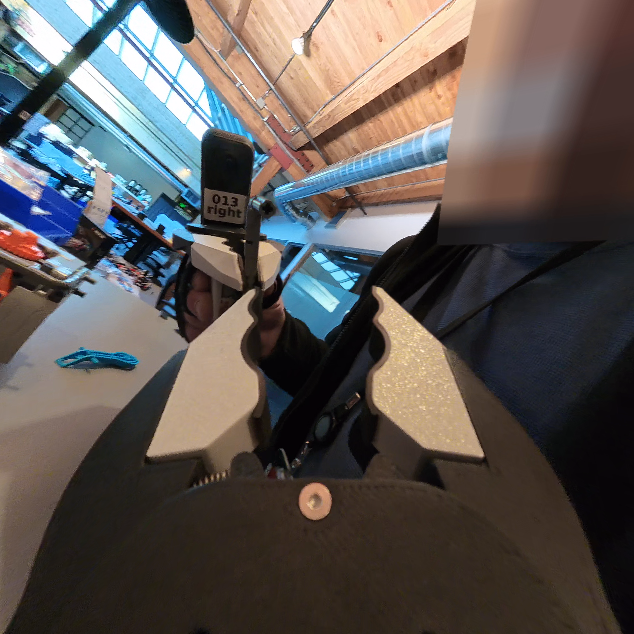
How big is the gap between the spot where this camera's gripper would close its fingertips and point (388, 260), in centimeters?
27.6

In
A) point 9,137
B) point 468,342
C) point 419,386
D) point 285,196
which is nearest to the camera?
point 419,386

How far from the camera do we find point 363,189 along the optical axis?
4.088 meters

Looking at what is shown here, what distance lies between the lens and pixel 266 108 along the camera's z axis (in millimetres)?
3673

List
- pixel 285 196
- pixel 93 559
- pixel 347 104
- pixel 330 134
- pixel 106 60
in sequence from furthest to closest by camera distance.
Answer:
1. pixel 106 60
2. pixel 285 196
3. pixel 330 134
4. pixel 347 104
5. pixel 93 559

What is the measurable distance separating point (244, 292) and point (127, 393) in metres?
0.261

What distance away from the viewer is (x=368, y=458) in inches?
8.97

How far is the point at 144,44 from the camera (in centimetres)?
434.9

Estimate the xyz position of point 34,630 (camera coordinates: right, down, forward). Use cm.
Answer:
(-4.1, 4.6, 3.9)

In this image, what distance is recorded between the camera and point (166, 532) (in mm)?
45

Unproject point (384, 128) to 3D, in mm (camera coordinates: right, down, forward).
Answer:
(748, -2086, 2945)

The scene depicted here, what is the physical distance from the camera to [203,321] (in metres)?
0.206

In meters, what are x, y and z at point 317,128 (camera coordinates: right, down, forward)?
(0.002, -2.287, 3.236)

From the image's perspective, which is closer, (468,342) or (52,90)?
(468,342)

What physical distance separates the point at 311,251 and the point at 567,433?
471.7cm

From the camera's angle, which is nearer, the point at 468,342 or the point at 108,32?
the point at 468,342

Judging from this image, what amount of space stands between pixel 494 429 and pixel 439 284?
0.267 meters

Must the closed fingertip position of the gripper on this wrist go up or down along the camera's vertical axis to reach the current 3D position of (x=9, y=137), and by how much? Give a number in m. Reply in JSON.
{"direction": "up", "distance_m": 0.677}

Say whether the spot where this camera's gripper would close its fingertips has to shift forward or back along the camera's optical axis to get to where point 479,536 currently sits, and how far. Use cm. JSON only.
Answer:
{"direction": "back", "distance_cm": 10.7}

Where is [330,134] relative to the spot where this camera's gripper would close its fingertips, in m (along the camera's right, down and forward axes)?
(0.180, -2.442, 3.424)

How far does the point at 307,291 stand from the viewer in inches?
171.73

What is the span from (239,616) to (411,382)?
6.1cm

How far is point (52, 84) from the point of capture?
1020 millimetres

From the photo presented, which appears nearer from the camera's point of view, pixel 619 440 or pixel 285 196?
pixel 619 440

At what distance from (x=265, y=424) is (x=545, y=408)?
0.664 ft

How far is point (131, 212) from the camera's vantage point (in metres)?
2.293

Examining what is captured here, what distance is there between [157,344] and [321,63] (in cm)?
357.4
